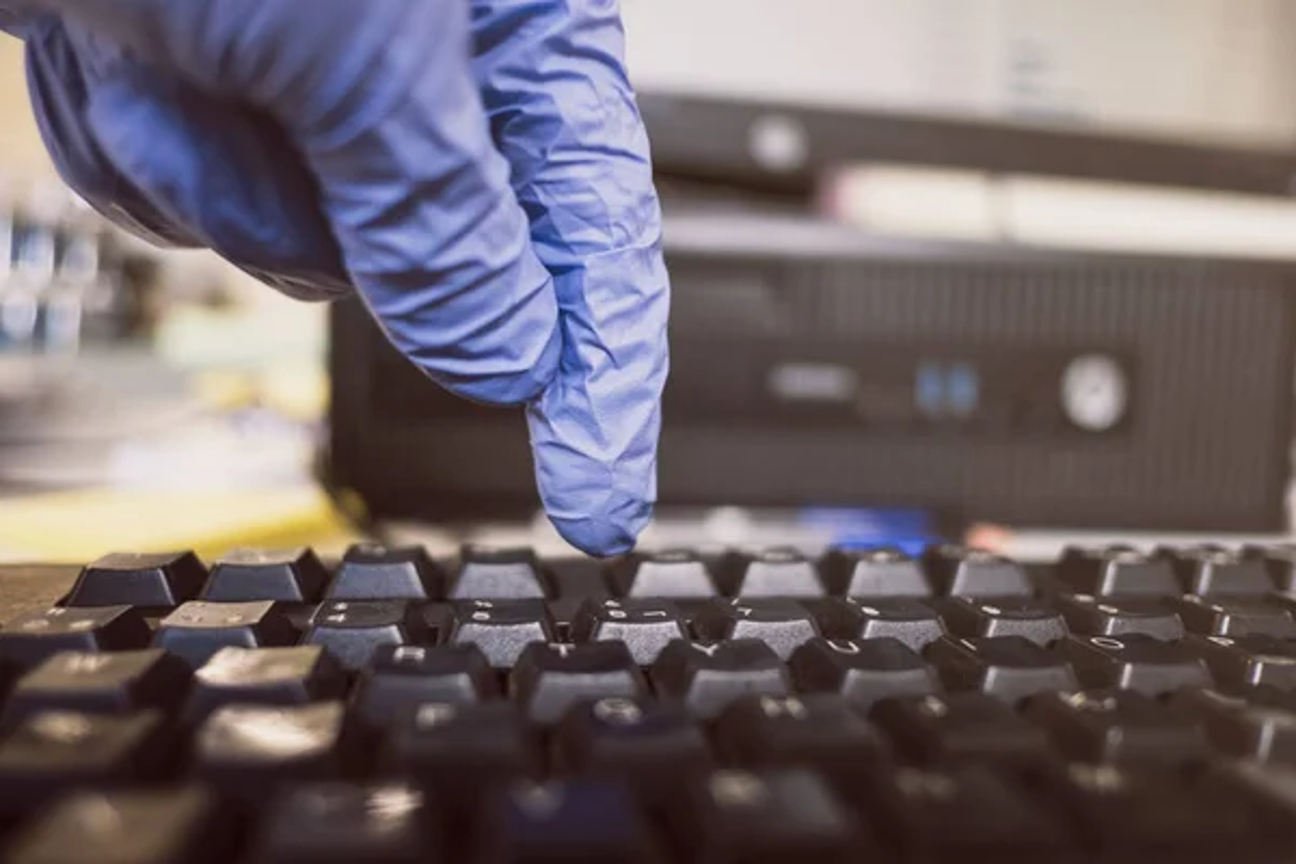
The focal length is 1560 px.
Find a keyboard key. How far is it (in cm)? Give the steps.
Location: (1117, 729)
Opposite edges: (1027, 711), (1206, 746)
Apparent size = √((1206 − 1027)² + (746 − 711)²) = 182 px
Physical size ≈ 1.8 cm
Depth = focal length × physical size ÷ apparent size = 1560 × 1.8 ÷ 182 = 15.4 cm
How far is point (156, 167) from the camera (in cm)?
16.5
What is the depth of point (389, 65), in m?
0.158
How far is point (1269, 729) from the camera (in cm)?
15.3
